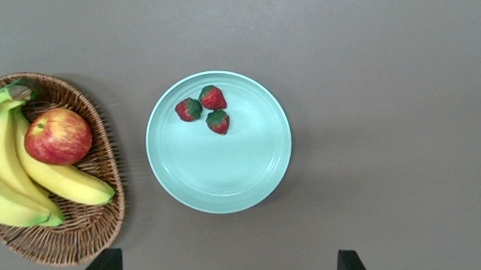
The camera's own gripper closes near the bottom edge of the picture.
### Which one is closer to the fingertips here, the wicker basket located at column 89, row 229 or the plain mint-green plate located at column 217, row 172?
plain mint-green plate

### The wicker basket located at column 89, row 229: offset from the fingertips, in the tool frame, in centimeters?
left 23.3, then down 13.0, then forward 35.7

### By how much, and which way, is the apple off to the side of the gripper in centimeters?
left 23.0

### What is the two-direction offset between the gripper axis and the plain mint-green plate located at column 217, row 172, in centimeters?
left 4.3, then down 4.4

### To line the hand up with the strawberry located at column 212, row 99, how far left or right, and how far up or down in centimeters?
left 4.5, then up 6.1

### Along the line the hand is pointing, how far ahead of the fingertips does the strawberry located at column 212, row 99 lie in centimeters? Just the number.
32.1

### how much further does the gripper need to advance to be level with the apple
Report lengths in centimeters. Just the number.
28.0

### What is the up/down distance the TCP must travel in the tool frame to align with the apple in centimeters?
up 1.4

